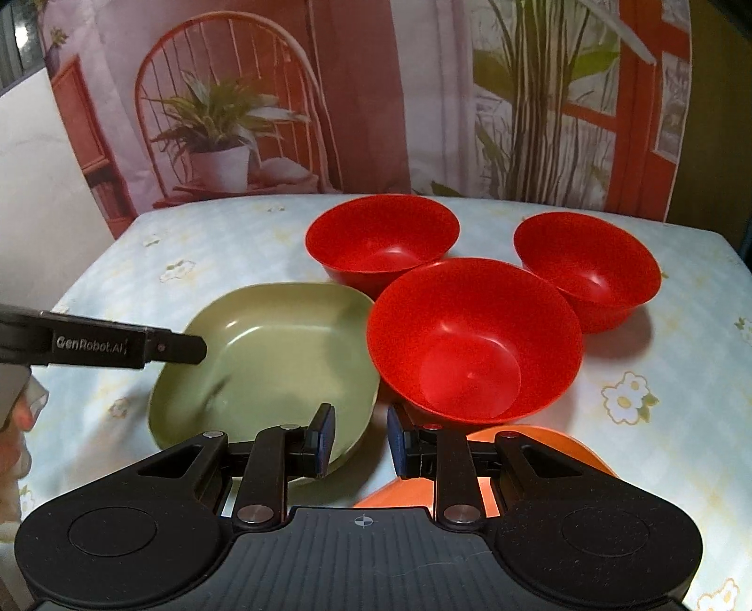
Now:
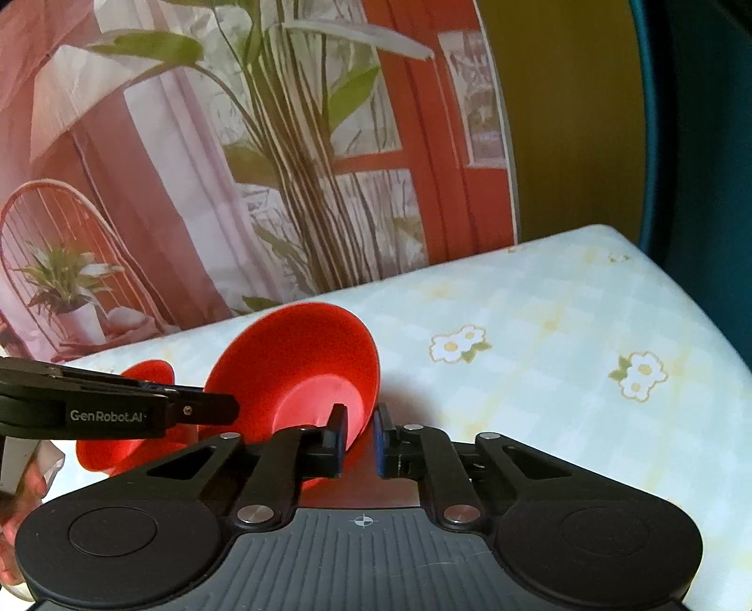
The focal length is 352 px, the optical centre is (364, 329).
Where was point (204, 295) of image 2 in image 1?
[391, 169]
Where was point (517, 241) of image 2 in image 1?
[665, 220]
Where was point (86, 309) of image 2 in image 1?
[237, 152]
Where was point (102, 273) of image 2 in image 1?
[279, 118]
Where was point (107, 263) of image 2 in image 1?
[292, 110]
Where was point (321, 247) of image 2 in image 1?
[525, 164]
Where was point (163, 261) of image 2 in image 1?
[362, 125]
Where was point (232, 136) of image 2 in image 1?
[486, 46]
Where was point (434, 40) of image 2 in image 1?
[659, 54]
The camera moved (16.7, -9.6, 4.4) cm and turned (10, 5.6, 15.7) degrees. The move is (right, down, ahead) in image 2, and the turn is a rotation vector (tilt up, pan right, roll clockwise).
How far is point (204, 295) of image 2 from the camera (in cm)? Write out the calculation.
In image 1: (391, 169)
Lens distortion: too large to triangulate
Depth by eye ≈ 46.6 cm
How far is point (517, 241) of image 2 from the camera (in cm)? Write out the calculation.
In image 1: (665, 220)
Lens distortion: too large to triangulate
Depth by eye ≈ 37.1 cm
